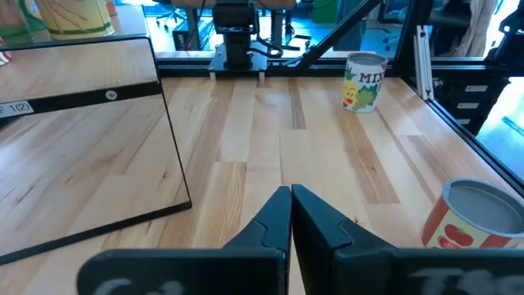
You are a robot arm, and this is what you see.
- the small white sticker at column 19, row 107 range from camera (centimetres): 17.9
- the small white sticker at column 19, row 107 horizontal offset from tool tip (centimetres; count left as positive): 17.7
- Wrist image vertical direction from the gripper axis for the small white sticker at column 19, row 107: up
